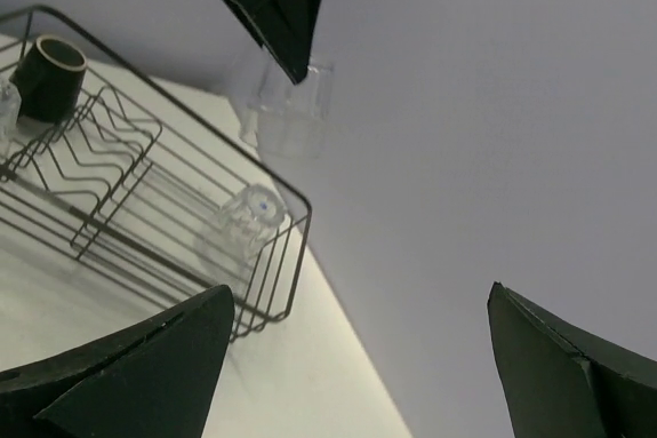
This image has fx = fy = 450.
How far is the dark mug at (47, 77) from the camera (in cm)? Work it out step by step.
Physical size ≈ 9.6 cm
Opposite edges: (34, 118), (60, 39)
Apparent size = √((60 - 34)² + (118 - 39)²) = 83 px
Distance = focal length × physical size / apparent size = 450 × 9.6 / 83 = 52.0 cm
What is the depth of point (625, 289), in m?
0.56
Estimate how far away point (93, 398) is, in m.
0.08
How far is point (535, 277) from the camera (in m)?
0.62
